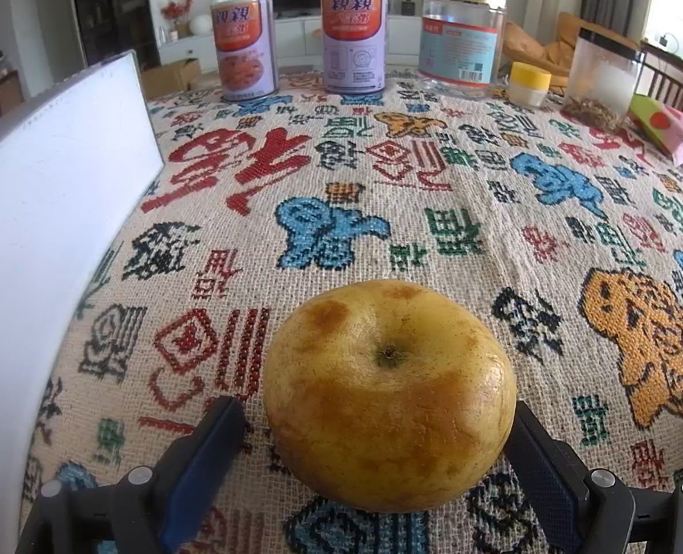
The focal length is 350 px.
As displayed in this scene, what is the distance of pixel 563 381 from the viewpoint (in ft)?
0.37

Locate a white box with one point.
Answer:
(16, 251)

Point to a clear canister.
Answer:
(606, 78)

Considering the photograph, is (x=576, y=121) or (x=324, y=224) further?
(x=576, y=121)

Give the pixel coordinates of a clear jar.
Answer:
(462, 35)

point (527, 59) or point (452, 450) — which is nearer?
point (452, 450)

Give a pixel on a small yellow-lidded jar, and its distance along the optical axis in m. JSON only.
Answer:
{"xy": [530, 83], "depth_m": 0.298}

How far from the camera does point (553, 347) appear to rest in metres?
0.12

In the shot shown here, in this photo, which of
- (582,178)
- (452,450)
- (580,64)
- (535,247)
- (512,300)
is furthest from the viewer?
(580,64)

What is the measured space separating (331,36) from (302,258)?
0.25 metres

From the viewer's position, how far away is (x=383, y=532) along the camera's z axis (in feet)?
0.28

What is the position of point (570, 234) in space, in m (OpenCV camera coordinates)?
(0.131, -0.028, 0.171)

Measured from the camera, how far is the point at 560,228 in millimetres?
175

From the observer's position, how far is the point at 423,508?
6.6 centimetres

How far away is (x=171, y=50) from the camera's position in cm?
212.1

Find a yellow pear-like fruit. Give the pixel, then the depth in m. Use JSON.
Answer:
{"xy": [389, 396], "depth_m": 0.065}

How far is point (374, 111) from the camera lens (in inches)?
11.38

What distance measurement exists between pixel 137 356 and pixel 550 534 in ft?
0.53

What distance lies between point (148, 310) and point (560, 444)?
6.70 inches

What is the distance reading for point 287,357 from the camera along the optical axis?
77mm

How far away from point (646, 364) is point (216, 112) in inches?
15.40

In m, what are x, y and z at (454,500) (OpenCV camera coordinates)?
(0.035, 0.070, 0.090)
